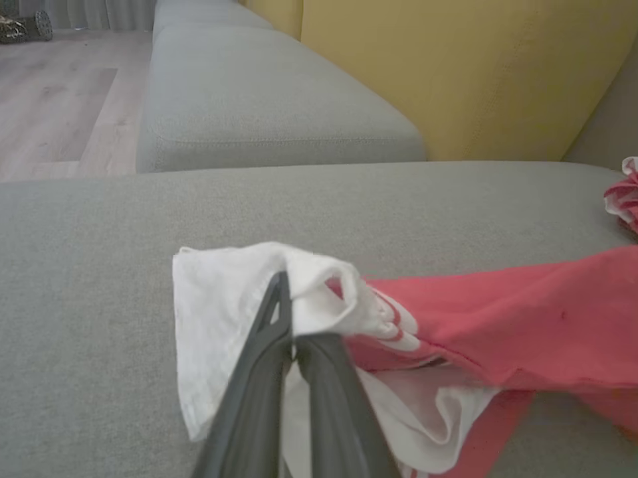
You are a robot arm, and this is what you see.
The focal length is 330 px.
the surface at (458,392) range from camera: 15.0 cm
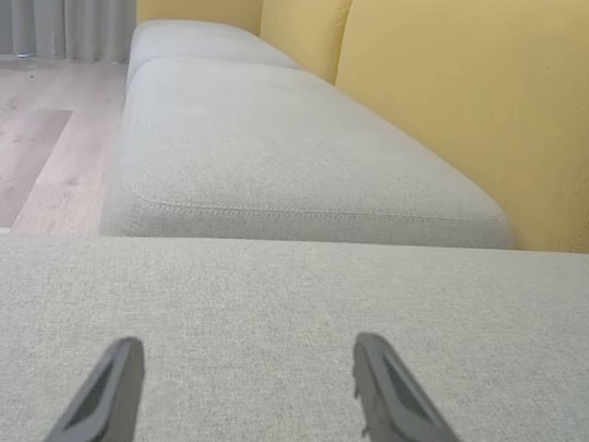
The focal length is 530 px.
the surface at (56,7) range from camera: 343.9 cm
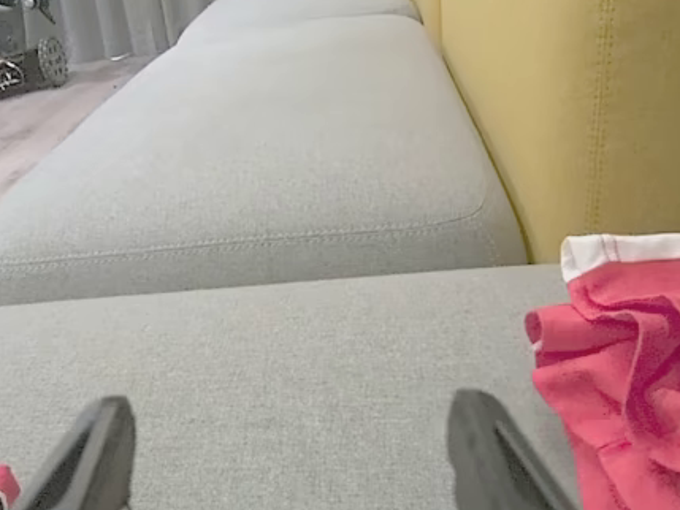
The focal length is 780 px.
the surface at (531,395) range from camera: 35.8 cm
